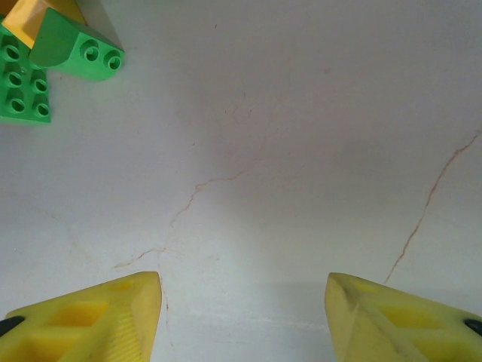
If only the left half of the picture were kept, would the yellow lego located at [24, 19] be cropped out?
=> no
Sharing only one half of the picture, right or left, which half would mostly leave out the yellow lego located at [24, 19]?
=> right
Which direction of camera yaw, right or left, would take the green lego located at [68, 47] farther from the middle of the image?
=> right
